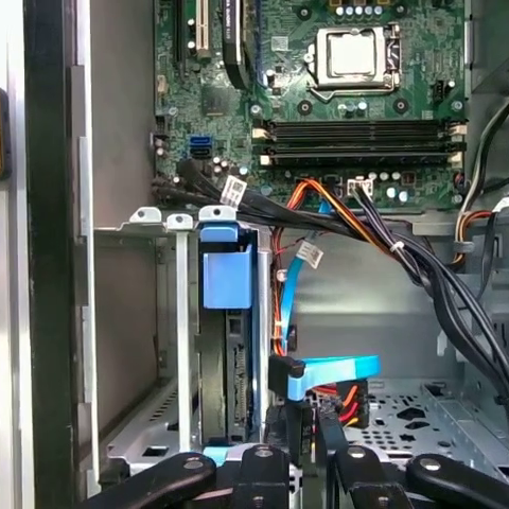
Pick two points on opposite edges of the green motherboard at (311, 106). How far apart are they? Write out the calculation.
Real span ≈ 24.3 cm
Edges: (156, 106), (466, 106)
Apparent span = 466 − 156 = 310 px
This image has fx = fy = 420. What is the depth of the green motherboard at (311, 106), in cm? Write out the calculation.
Distance from the camera = focal length × real span ÷ apparent span = 420 × 24.3 ÷ 310 = 32.9 cm
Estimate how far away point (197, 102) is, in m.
0.333
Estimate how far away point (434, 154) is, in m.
0.295
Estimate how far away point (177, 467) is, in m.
0.103
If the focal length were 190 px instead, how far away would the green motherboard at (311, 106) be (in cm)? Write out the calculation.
Distance from the camera = focal length × real span ÷ apparent span = 190 × 24.3 ÷ 310 = 14.9 cm
